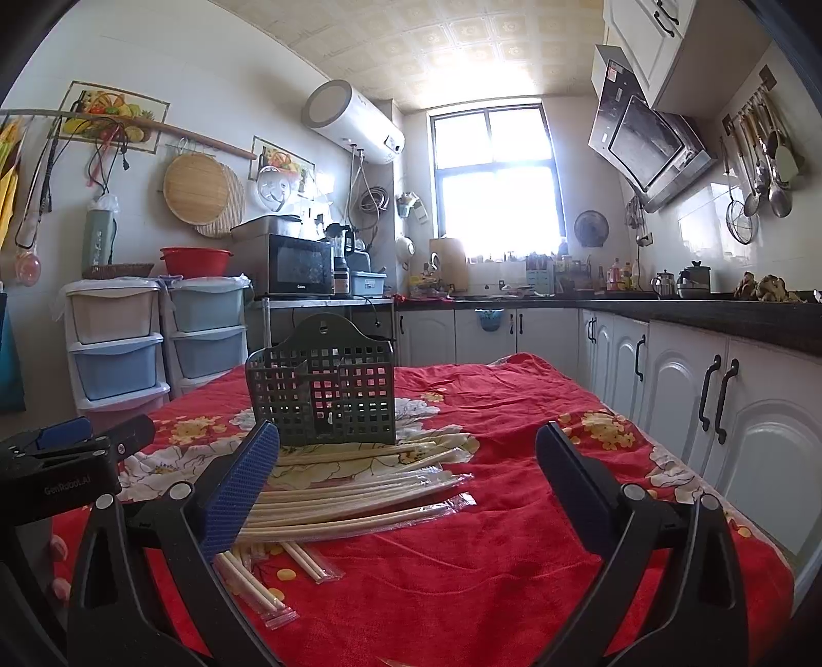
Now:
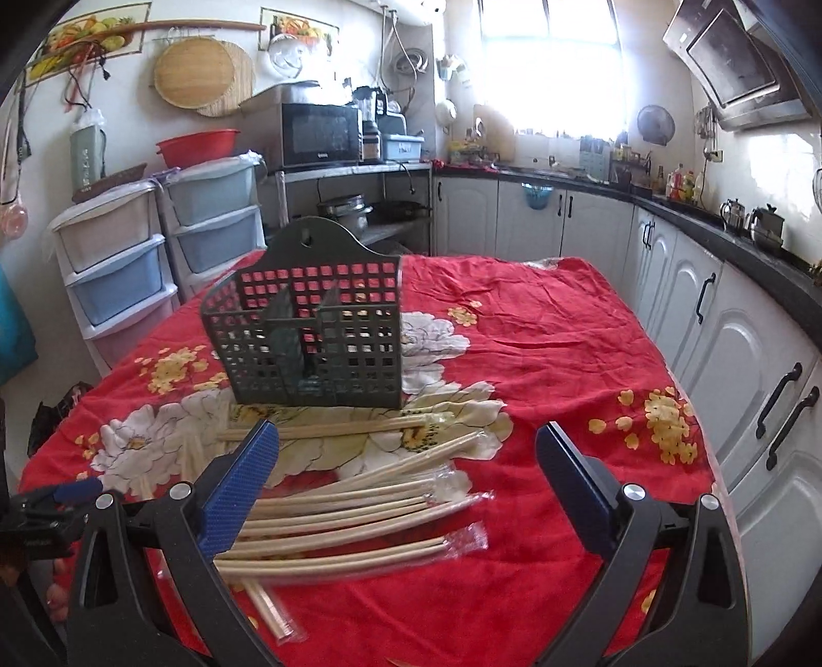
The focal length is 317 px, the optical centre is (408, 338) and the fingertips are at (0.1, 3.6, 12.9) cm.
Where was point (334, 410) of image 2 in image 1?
[345, 445]
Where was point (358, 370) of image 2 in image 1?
[363, 414]
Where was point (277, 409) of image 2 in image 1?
[299, 448]
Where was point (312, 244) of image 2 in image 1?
[327, 332]
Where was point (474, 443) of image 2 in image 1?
[453, 455]
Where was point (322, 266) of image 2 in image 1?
[333, 348]
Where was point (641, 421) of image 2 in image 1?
[579, 427]
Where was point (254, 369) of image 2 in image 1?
[281, 417]
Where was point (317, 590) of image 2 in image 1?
[346, 542]
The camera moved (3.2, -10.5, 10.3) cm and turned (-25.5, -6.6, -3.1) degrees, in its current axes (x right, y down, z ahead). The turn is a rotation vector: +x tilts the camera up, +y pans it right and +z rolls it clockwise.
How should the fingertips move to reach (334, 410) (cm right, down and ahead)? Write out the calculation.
In image 1: (345, 445)
Lens distortion: small
Corrected for the turn = (345, 445) rotated by (25.5, 6.6, 3.1) degrees = (383, 297)
Disparity in y = 297 - 410 = -113 px
Pixels from centre = 297 - 338 = -41 px
Depth = (focal length * move down - pixels from centre * move ahead) / disparity = (317 * (-10.5) - (-41) * 10.3) / (-113) = (-3328.5 - (-422.3)) / (-113) = -2906.2 / (-113) = 25.7 cm
Right of the camera ~ -6.3 cm
Down from the camera ~ 6.2 cm
From the fingertips = (right, down, depth) - fingertips = (-6.3, 6.2, 25.7) - (0.1, 3.6, 12.9) = (-6.4, 2.6, 12.8) cm
Between the fingers? no
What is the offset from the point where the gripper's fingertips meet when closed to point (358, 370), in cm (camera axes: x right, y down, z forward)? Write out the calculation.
In image 1: (363, 414)
Lens distortion: small
Corrected for the turn = (363, 414) rotated by (25.5, 6.6, 3.1) degrees = (400, 269)
Disparity in y = 269 - 370 = -101 px
Pixels from centre = 269 - 338 = -69 px
Depth = (focal length * move down - pixels from centre * move ahead) / disparity = (317 * (-10.5) - (-69) * 10.3) / (-101) = (-3328.5 - (-710.7)) / (-101) = -2617.8 / (-101) = 25.9 cm
Right of the camera = (x - centre x) * depth / focal length = (358 - 408) * 25.9 / 317 = -4.1 cm
Down from the camera = (y - centre y) * depth / focal length = (370 - 338) * 25.9 / 317 = 2.6 cm
From the fingertips = (right, down, depth) - fingertips = (-4.1, 2.6, 25.9) - (0.1, 3.6, 12.9) = (-4.2, -1.0, 13.0) cm
Between the fingers? no
